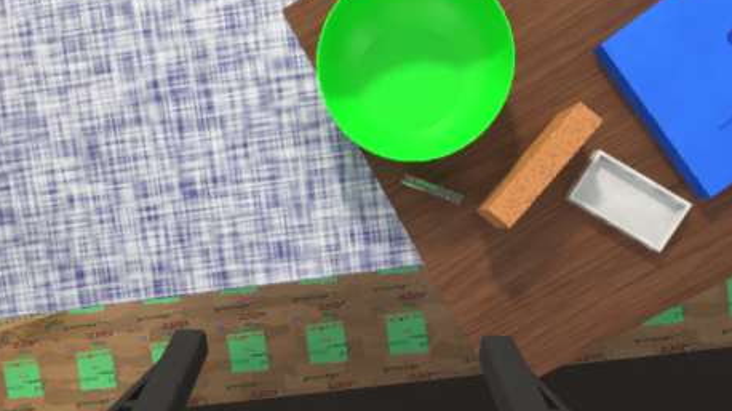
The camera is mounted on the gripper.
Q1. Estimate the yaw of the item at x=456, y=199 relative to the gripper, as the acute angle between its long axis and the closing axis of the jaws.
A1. ~20°

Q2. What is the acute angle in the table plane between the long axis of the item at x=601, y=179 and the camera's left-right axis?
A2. ~31°

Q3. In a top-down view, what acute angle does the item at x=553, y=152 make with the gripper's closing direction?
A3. ~51°

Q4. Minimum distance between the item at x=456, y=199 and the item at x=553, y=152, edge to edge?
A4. ~1.8 cm

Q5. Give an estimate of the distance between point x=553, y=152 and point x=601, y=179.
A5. ~8.1 cm

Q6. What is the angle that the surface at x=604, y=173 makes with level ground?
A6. ~1°

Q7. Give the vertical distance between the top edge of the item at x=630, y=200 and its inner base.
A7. ~0.8 cm

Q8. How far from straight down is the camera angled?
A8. ~1°

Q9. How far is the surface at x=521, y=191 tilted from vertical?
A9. ~90°

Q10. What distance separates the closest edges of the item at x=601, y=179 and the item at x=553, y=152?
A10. ~2.4 cm

